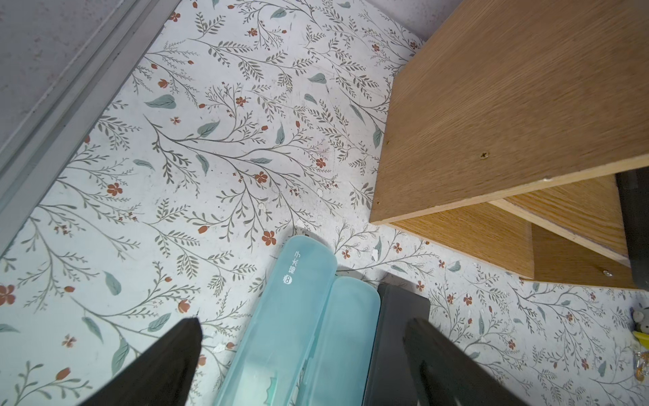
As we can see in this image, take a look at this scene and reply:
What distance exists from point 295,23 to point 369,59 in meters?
0.141

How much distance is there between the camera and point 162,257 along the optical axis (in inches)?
9.95

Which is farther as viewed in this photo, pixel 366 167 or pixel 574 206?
pixel 366 167

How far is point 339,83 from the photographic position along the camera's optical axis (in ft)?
1.242

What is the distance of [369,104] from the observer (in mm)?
388

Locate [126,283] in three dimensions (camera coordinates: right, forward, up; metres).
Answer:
(-0.191, 0.238, -0.081)

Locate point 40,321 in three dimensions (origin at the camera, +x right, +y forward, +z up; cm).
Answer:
(-25.4, 21.3, -10.7)

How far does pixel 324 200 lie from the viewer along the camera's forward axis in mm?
324

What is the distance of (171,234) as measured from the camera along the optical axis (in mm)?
259

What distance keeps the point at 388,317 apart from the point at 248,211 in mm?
221

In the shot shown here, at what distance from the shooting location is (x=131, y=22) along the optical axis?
310 mm

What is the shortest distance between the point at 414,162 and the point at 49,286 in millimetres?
410

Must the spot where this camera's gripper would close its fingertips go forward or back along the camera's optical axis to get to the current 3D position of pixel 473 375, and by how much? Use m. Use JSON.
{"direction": "back", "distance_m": 0.032}

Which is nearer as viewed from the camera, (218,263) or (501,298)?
(218,263)

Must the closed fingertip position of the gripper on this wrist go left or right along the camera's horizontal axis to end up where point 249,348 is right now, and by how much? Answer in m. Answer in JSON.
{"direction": "left", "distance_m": 0.065}

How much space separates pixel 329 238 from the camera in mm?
316

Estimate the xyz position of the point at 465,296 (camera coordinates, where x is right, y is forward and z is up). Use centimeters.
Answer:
(24.6, 35.6, -14.0)

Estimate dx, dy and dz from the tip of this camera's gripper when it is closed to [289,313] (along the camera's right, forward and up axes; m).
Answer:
(-0.023, 0.170, -0.073)

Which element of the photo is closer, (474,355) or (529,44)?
(529,44)

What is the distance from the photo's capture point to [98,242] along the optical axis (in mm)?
238

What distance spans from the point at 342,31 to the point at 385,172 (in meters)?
0.256

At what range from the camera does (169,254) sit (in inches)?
10.05

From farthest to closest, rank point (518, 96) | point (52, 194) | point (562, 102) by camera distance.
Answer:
point (52, 194)
point (518, 96)
point (562, 102)

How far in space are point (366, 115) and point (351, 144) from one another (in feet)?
0.208

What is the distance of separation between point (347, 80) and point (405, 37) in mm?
179

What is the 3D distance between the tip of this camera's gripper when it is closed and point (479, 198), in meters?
0.182

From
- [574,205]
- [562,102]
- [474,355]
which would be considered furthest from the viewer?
[474,355]
